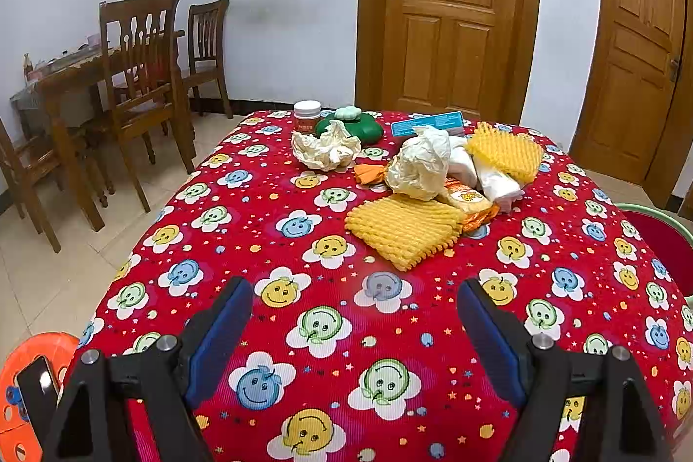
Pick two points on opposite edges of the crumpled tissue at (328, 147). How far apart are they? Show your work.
Actual size ≈ 7.4 cm
Edges: (296, 158), (358, 138)
Size in pixels = √((358 − 296)² + (158 − 138)²) = 65 px
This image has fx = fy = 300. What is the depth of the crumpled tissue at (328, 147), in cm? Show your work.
Depth = focal length × actual size ÷ size in pixels = 300 × 7.4 ÷ 65 = 34.2 cm
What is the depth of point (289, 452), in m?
0.113
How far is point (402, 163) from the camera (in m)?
0.260
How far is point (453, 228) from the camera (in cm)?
24.0
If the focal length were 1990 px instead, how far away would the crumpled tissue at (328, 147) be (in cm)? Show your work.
Depth = focal length × actual size ÷ size in pixels = 1990 × 7.4 ÷ 65 = 226.6 cm
